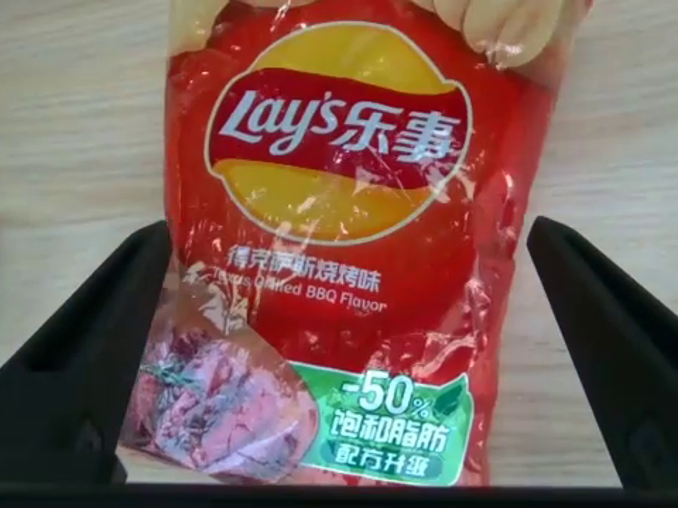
camera depth of the chip bag at pixel <342, 184> (inches) = 6.1
range the chip bag at pixel <342, 184> to pixel <191, 316> (inches) = 2.6
pixel <12, 203> vs pixel <351, 364> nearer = pixel <351, 364>
pixel <158, 392> depth (inches) = 5.6
pixel <277, 349> depth from viewpoint (inches) = 5.8
camera-to-pixel <417, 253> distance (inches) = 6.0
